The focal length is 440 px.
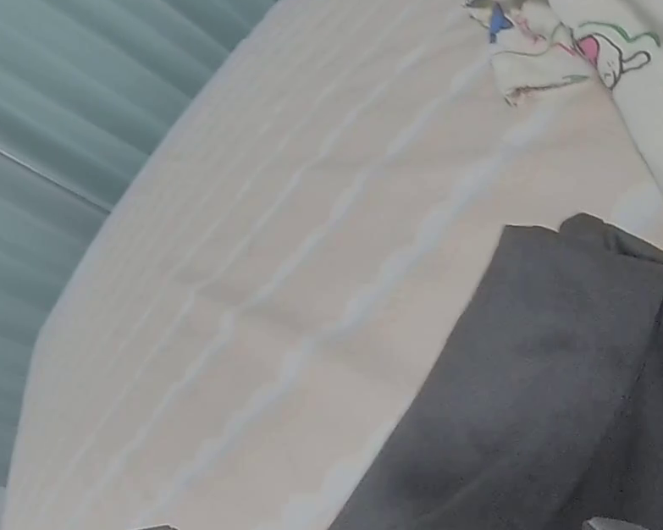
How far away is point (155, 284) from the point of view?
0.48m

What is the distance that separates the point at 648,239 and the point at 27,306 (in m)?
1.76

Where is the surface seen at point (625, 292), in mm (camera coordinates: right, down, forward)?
(87, 7, 113)

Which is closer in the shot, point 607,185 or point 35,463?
point 607,185

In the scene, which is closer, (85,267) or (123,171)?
(85,267)

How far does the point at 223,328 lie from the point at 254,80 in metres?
0.43

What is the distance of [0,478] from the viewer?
5.915ft

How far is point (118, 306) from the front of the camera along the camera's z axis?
0.56 meters

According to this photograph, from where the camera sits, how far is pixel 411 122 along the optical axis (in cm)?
27.3

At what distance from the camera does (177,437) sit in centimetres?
29.5

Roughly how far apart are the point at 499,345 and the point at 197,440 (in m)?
0.22

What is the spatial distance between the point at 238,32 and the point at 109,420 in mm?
1135

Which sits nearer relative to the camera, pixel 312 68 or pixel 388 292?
pixel 388 292

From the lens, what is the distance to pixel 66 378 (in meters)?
0.63

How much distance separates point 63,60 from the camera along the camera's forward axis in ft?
3.50

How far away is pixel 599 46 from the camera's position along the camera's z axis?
0.16m

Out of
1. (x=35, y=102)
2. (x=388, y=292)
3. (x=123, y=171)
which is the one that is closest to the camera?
(x=388, y=292)

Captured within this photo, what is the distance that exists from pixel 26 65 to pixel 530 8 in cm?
132.4

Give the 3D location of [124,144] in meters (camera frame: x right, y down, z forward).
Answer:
(-0.621, -0.369, 1.255)

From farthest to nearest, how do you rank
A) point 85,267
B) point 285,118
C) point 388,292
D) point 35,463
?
point 85,267 → point 35,463 → point 285,118 → point 388,292

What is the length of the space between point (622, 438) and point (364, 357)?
0.12m

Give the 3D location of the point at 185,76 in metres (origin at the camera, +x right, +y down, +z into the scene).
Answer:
(-0.426, -0.548, 1.212)

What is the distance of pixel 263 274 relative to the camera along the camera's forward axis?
311 millimetres
